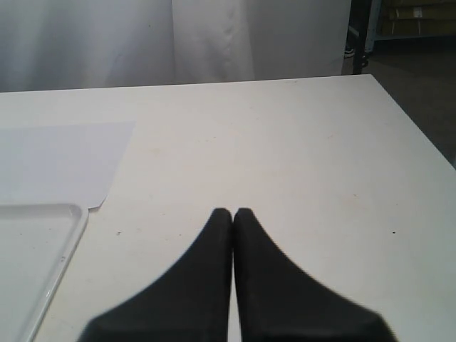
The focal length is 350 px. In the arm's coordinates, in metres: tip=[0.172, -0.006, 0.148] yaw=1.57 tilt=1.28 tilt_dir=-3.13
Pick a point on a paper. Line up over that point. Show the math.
Paper: at (60, 162)
Going straight down, the gripper lands: below the image
Gap right in the image ≈ -0.228 m
Gap up in the image ≈ 0.302 m
Image right, in the arm's axes = (cos(yaw), sin(yaw)) = (cos(1.57), sin(1.57)) = (0.001, 1.000)
Image up, in the arm's axes = (-sin(yaw), cos(yaw)) = (-1.000, 0.001)
Move = gap right × image right + gap up × image up = -0.228 × (0.001, 1.000) + 0.302 × (-1.000, 0.001) = (-0.302, -0.228) m
Target = tip + move = (0.172, -0.006) + (-0.302, -0.228) = (-0.130, -0.234) m
Length of the move = √((-0.302)² + (-0.228)²) = 0.378 m
Lined up before moving (within 0.02 m)? 0.378 ≥ 0.02, so no
